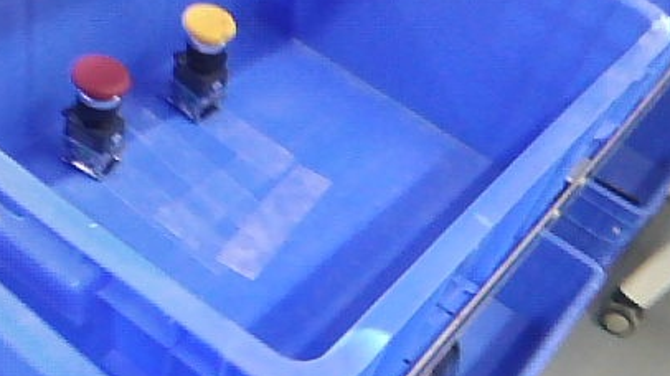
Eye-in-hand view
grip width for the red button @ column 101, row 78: 3.7 centimeters
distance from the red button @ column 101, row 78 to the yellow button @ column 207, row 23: 10.3 centimeters
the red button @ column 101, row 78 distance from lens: 52.7 centimeters
